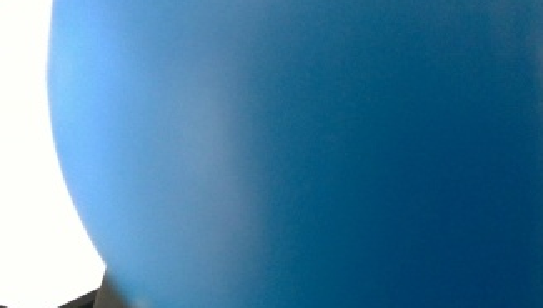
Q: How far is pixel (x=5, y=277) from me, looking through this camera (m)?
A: Close to 0.201 meters.
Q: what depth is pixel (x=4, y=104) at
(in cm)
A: I'd estimate 31.2 centimeters.
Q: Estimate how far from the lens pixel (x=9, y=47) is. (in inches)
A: The depth is 14.9 inches.
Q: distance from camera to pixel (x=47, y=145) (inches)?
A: 10.6 inches from the camera.
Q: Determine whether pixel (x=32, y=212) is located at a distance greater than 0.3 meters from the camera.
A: No
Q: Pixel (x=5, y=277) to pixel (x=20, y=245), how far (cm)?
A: Around 1.9 centimeters.
